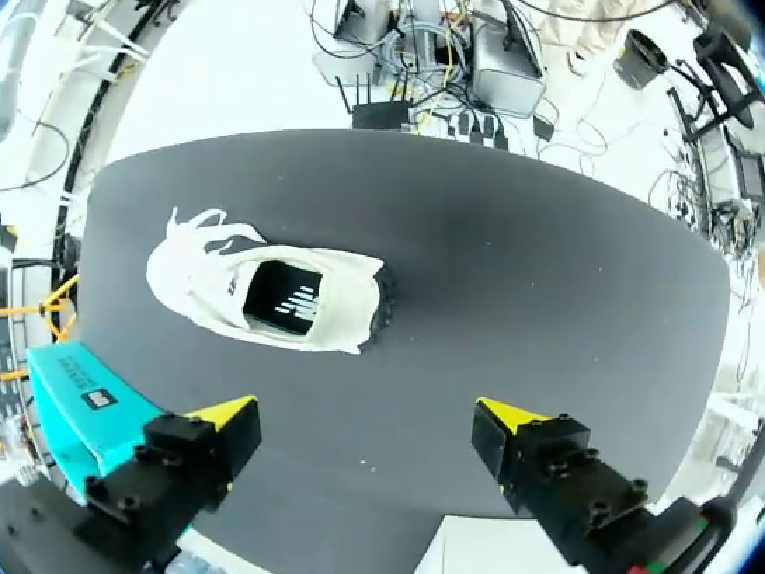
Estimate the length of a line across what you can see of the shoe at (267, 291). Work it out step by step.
Real size ≈ 7.6 cm
Edges: (252, 342), (283, 244)
Size in the image = √((283 − 252)² + (342 − 244)²) = 103 px
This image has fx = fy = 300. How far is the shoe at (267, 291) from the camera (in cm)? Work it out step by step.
Depth = focal length × real size / size in the image = 300 × 7.6 / 103 = 22.1 cm
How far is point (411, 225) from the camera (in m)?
0.272
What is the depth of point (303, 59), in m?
1.049
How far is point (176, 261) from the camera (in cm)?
24.6
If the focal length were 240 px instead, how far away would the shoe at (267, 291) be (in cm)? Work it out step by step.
Depth = focal length × real size / size in the image = 240 × 7.6 / 103 = 17.7 cm
